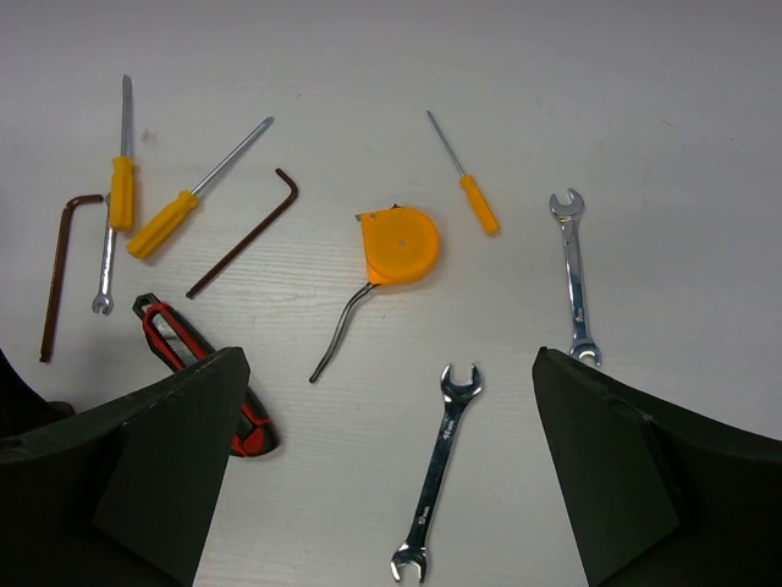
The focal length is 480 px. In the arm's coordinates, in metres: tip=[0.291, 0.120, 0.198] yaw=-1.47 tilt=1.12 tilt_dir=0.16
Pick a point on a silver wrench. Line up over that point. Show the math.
Silver wrench: at (434, 478)
Where the gripper would land: (426, 394)
Error right in the picture ≈ 0.004 m
Error up in the picture ≈ -0.056 m
Picture right, in the arm's axes = (cos(yaw), sin(yaw)) = (cos(-1.47), sin(-1.47)) = (0.101, -0.995)
Picture up, in the arm's axes = (-sin(yaw), cos(yaw)) = (0.995, 0.101)
Move = error right × picture right + error up × picture up = 0.004 × (0.101, -0.995) + (-0.056) × (0.995, 0.101) = (-0.055, -0.010) m
New position = tip + move = (0.291, 0.120) + (-0.055, -0.010) = (0.236, 0.110) m
Length of the move = √((-0.055)² + (-0.010)²) = 0.056 m
Lined up to begin with (within 0.02 m)? 0.056 ≥ 0.02, so no
